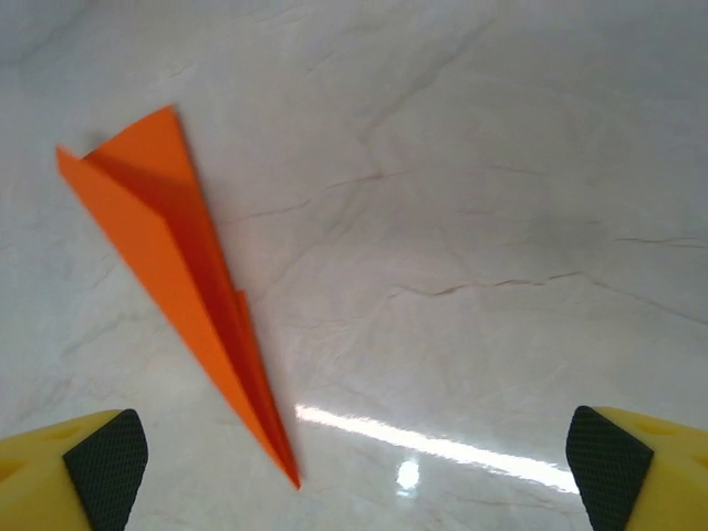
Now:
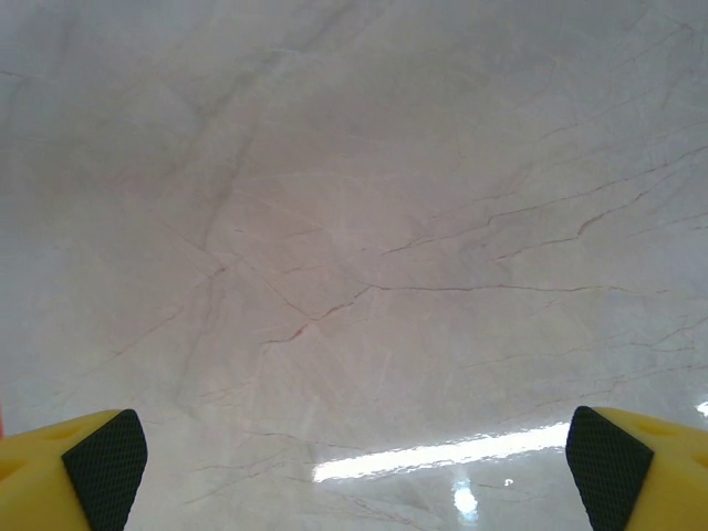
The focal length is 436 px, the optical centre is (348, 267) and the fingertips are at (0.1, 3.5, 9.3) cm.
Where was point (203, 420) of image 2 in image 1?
[278, 343]
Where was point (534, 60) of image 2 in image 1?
out of view
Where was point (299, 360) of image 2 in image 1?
[434, 323]
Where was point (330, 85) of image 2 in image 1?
out of view
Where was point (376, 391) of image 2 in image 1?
[522, 401]
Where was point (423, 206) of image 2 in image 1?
out of view
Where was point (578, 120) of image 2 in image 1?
out of view
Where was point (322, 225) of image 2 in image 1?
[547, 170]
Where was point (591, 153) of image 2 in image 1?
out of view
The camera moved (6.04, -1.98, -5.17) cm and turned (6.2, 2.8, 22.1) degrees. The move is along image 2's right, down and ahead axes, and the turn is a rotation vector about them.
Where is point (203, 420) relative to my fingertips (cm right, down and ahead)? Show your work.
In image 1: (278, 343)
Lens distortion: small
Without the rotation = (278, 343) rotated by (-6.2, -2.8, -22.1) degrees = (298, 418)
Disparity in x = 298 − 203 = 95 px
Pixels from centre = 298 − 348 = -50 px
Depth = (focal length × move right − pixels from centre × move ahead) ÷ disparity = (436 × 6.04 − (-50) × (-5.17)) ÷ 95 = (2633.44 − 258.5) ÷ 95 = 2374.94 ÷ 95 = 25.0 cm
Right of the camera ≈ -8.4 cm
Down from the camera ≈ 8.9 cm
Offset = (right, down, depth) − fingertips = (-8.4, 8.9, 25.0) − (0.1, 3.5, 9.3) = (-8.5, 5.4, 15.7) cm
If I closed now, would that point be between the fingertips? no
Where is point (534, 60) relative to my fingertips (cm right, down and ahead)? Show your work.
In image 1: out of view, so can't triangulate
Depth by eye ≈ 17.2 cm
Right of the camera = (x − centre x) × depth ÷ focal length = (534 − 348) × 17.2 ÷ 436 = 7.3 cm
Down from the camera = (y − centre y) × depth ÷ focal length = (60 − 267) × 17.2 ÷ 436 = -8.2 cm
Offset = (right, down, depth) − fingertips = (7.3, -8.2, 17.2) − (0.1, 3.5, 9.3) = (7.2, -11.7, 7.9) cm
If I closed now, would that point be between the fingertips? no
